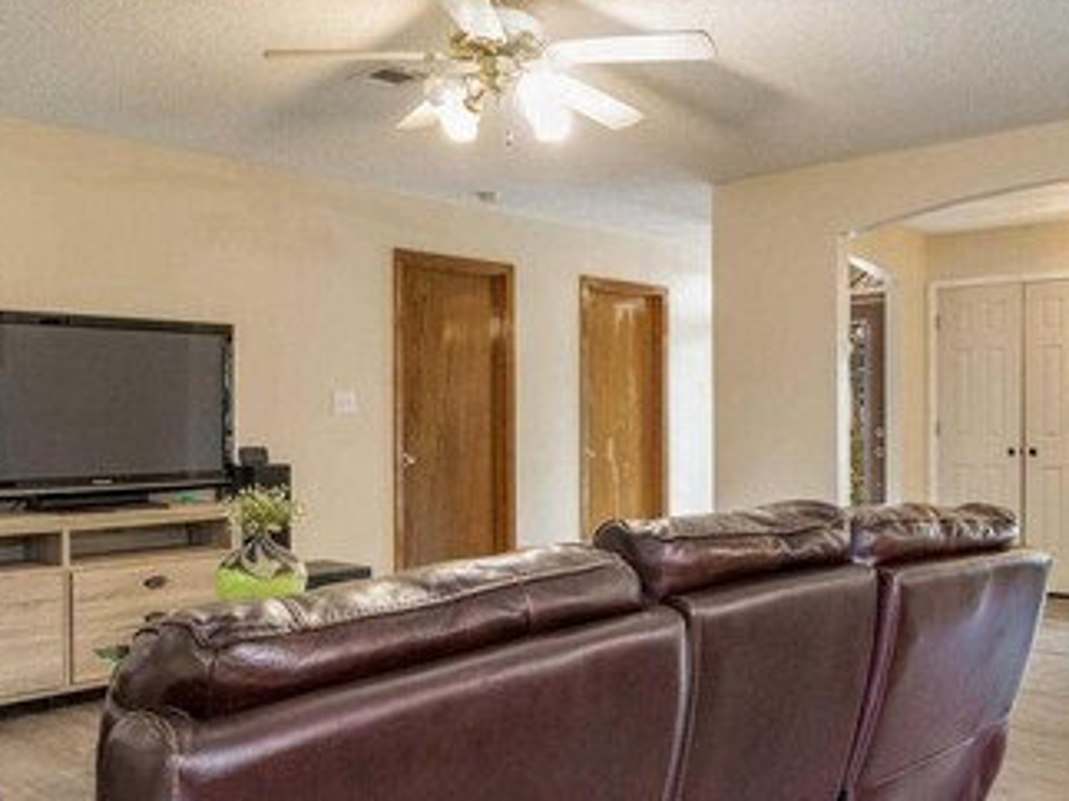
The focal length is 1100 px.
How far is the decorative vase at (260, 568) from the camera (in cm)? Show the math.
Edges: (215, 571), (306, 571)
Actual span ≈ 27.3 cm
Apparent span = 306 - 215 = 91 px
Depth = focal length · actual span / apparent span = 1100 · 27.3 / 91 = 330.0 cm
